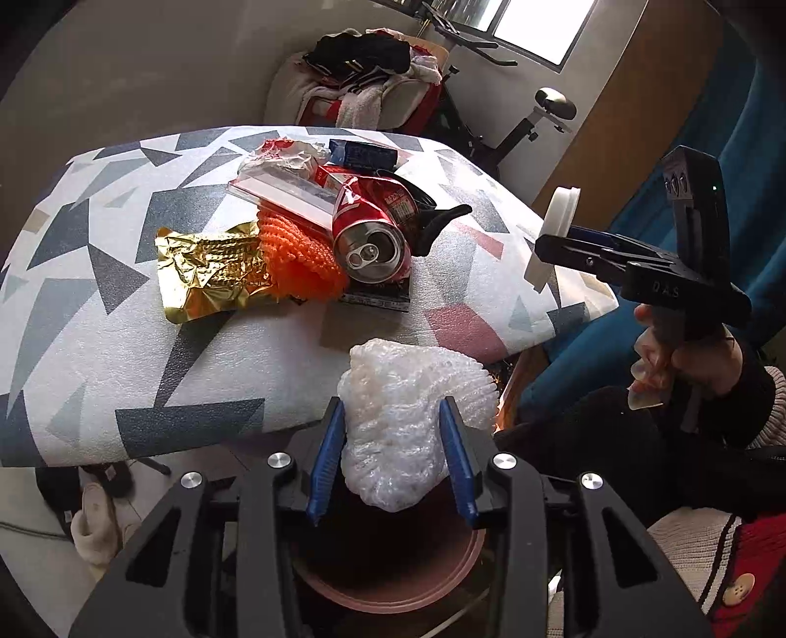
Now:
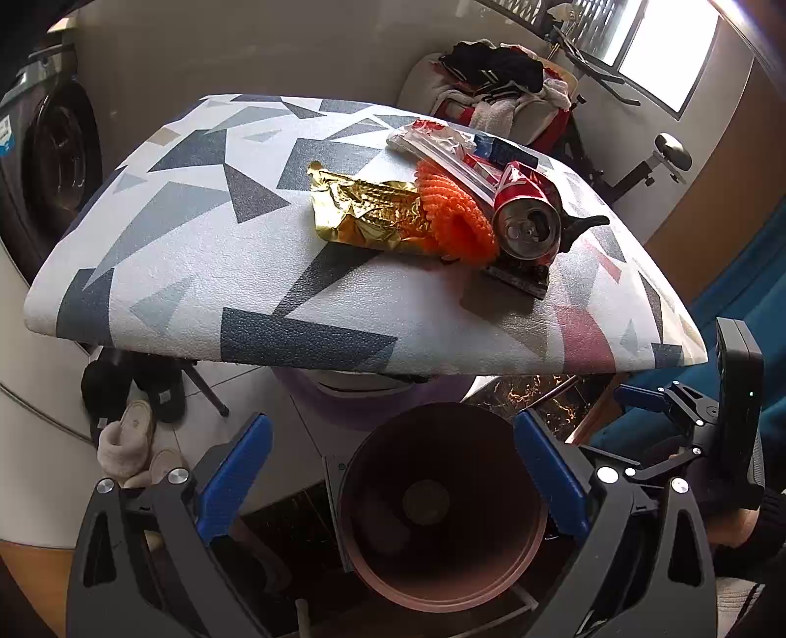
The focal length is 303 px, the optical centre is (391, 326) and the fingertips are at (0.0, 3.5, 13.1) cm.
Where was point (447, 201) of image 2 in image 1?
[278, 251]
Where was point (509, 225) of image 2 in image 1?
[351, 253]
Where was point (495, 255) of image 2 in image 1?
[346, 285]
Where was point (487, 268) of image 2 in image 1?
[342, 297]
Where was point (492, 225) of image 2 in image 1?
[334, 257]
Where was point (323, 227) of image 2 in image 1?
[171, 310]
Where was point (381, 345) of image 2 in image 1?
[252, 409]
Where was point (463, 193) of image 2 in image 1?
[295, 234]
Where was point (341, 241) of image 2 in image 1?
[191, 318]
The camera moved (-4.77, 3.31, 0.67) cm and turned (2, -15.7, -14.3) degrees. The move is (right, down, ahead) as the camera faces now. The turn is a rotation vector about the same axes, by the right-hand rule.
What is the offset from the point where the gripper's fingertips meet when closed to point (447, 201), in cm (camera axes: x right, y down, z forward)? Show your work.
In image 1: (278, 251)
Lens distortion: too large to triangulate
Depth by eye ≈ 19.8 cm
Right of the camera ≈ 4.0 cm
Down from the camera ≈ -8.8 cm
Offset = (right, down, depth) - fingertips = (4.0, -8.8, 19.8) - (0.0, 3.5, 13.1) = (4.0, -12.3, 6.7) cm
Between the fingers? no
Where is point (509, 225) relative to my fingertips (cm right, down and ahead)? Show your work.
In image 1: (351, 253)
Lens distortion: too large to triangulate
Depth by eye ≈ 21.1 cm
Right of the camera ≈ 9.1 cm
Down from the camera ≈ -7.7 cm
Offset = (right, down, depth) - fingertips = (9.1, -7.7, 21.1) - (0.0, 3.5, 13.1) = (9.1, -11.2, 8.0) cm
Between the fingers? no
